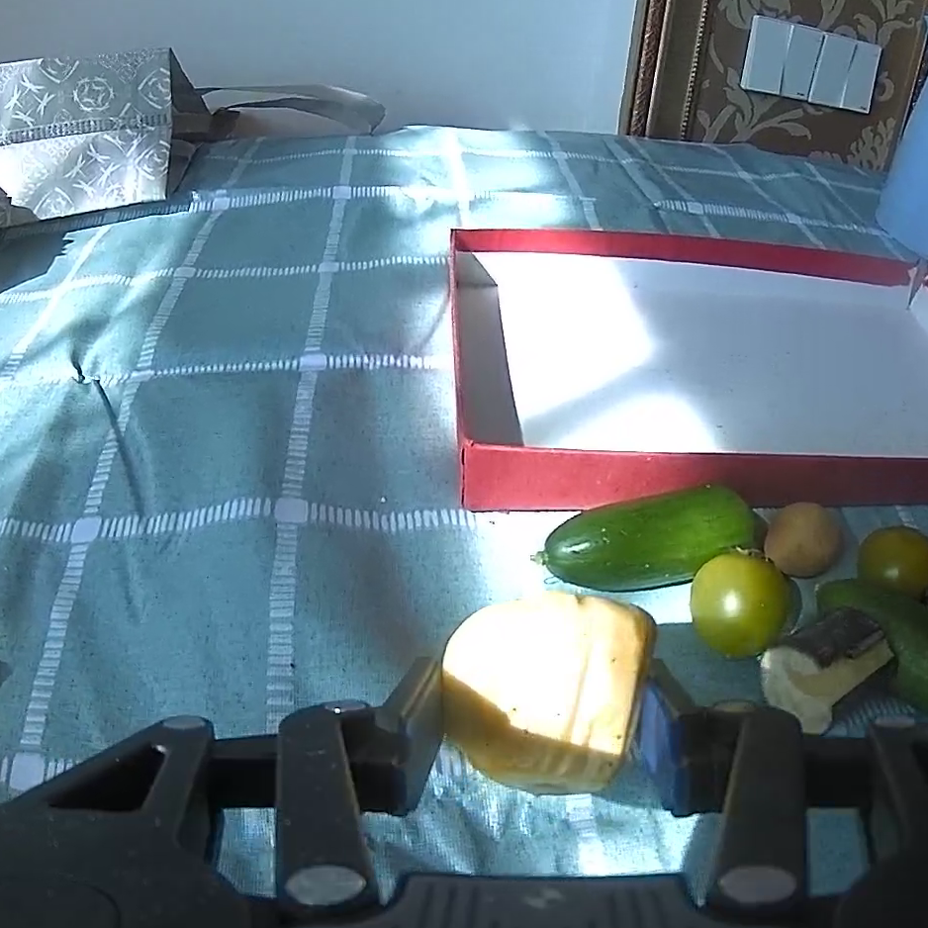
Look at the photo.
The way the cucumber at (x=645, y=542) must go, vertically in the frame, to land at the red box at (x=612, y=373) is up.
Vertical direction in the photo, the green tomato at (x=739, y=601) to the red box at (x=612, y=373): up.
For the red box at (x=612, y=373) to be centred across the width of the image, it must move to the left.
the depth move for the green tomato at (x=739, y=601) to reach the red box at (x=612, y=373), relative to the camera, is farther
